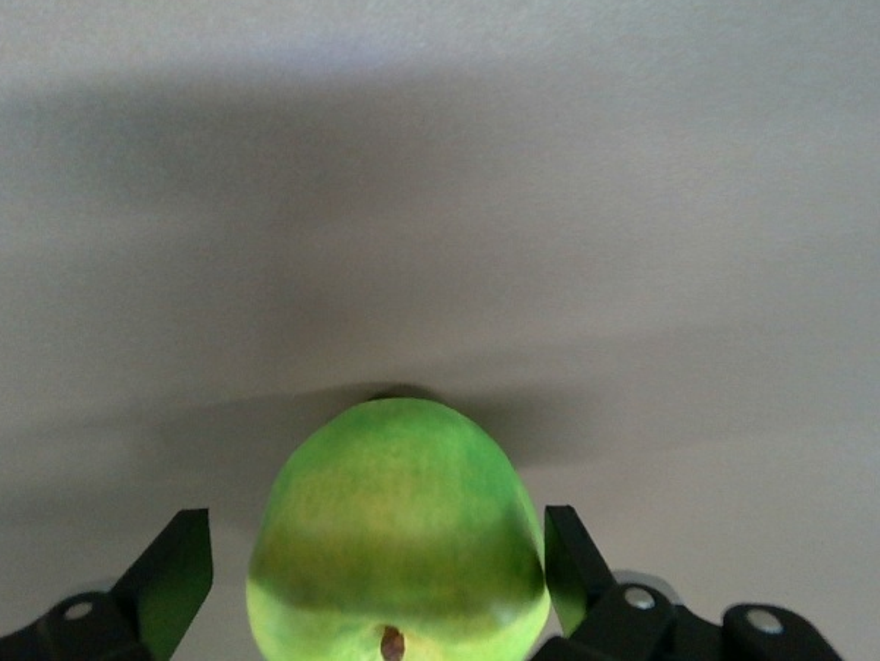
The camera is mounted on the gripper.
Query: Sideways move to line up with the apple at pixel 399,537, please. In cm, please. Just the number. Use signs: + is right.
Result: +0.7
